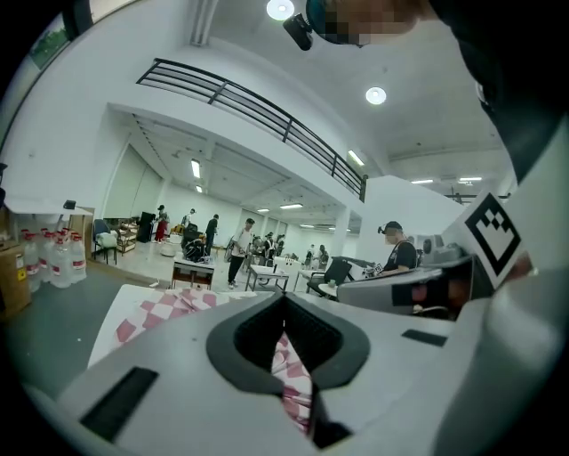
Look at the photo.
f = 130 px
How far away does the surface at (192,303) sit from the point where this was shot? [m]
The surface at (192,303) sits 0.42 m from the camera.
What's the distance to the surface at (344,232) from the camera position? [m]
The z-distance from the camera to the surface at (344,232) is 3.31 m.
If I'm looking through this camera, how far away is the surface at (372,219)? [m]
Relative to the camera, the surface at (372,219) sits at a depth of 3.51 m.
